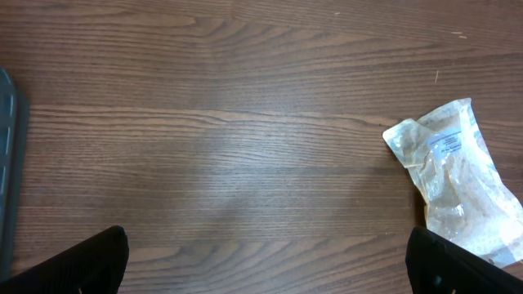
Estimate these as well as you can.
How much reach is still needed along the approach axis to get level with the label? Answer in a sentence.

The forward distance from the fingertips along the approach axis to the label is 10.2 inches.

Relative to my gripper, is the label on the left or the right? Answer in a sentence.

In the photo, the label is found to the right of the gripper.

